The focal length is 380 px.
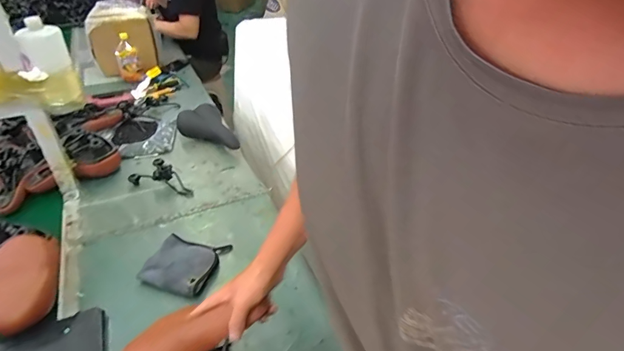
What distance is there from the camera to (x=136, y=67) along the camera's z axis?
165.6 centimetres

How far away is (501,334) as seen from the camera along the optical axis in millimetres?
203

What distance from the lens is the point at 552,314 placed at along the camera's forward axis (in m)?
0.176

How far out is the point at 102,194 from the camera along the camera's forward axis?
1.104m

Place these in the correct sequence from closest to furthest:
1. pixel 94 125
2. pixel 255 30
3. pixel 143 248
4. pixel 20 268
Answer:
1. pixel 20 268
2. pixel 143 248
3. pixel 94 125
4. pixel 255 30

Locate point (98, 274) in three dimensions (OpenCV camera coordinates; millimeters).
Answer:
(-495, 228, 886)

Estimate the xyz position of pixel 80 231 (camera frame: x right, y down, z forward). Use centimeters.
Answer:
(-60.4, 14.6, 99.8)

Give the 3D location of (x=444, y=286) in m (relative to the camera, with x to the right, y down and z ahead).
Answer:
(0.078, 0.065, 0.224)

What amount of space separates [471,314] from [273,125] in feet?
4.056

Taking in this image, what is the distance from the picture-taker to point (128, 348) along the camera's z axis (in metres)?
0.638

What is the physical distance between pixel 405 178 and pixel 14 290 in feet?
2.757

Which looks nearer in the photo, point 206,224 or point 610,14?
point 610,14

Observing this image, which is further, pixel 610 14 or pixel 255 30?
pixel 255 30

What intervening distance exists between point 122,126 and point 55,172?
33.2cm

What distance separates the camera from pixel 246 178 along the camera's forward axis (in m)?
1.164

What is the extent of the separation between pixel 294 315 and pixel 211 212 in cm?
39.5

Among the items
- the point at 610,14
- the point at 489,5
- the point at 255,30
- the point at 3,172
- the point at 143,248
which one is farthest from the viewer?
the point at 255,30

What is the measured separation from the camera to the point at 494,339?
0.208 metres

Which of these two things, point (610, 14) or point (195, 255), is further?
point (195, 255)

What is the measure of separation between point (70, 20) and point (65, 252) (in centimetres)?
185.8

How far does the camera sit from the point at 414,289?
24.2 centimetres

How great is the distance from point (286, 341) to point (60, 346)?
0.432 metres

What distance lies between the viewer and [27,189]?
1.068m
